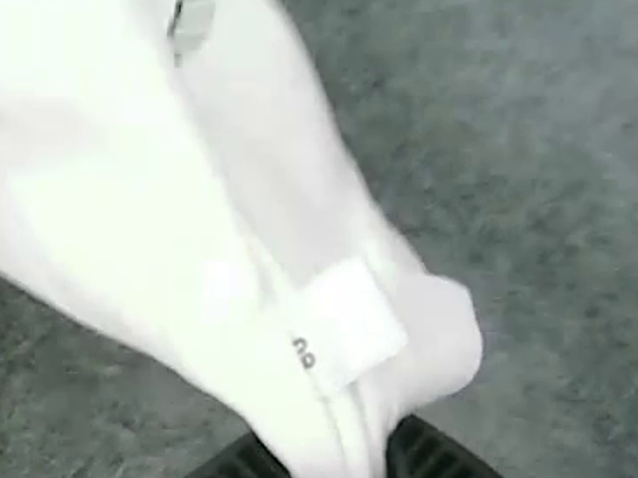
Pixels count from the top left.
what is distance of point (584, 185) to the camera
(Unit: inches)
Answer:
13 inches
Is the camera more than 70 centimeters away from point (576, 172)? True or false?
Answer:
False
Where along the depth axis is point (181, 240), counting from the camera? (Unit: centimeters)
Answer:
13 centimeters
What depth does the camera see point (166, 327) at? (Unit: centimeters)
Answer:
13 centimeters
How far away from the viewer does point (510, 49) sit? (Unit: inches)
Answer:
13 inches
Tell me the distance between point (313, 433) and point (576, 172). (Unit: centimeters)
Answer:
24 centimeters
